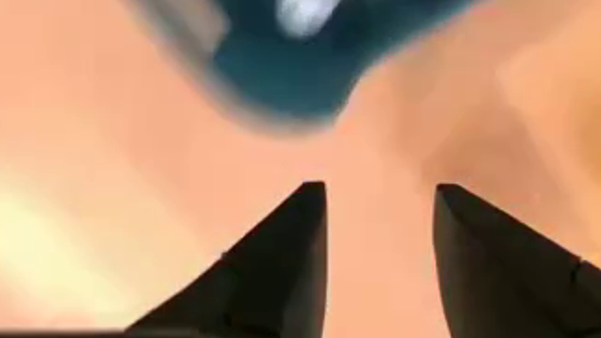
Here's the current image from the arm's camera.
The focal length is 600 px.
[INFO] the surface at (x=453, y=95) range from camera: 23 centimeters
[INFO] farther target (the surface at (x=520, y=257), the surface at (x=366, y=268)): The surface at (x=366, y=268)
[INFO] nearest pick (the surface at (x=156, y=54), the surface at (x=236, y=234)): The surface at (x=156, y=54)
